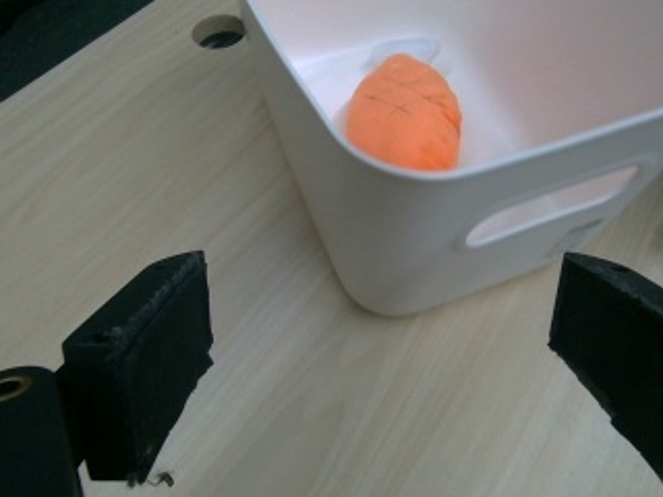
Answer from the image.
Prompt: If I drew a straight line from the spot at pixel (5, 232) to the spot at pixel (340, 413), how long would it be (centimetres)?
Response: about 25.8 cm

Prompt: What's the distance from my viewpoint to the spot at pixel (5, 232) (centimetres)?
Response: about 31.1 cm

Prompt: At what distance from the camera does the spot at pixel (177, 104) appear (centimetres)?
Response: about 36.4 cm

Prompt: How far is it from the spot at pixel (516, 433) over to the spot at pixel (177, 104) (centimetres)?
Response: about 33.6 cm

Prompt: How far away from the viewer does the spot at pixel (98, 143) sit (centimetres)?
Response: about 34.8 cm

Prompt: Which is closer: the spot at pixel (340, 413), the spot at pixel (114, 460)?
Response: the spot at pixel (114, 460)

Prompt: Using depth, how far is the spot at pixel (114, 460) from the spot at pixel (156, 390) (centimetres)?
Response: about 1.1 cm

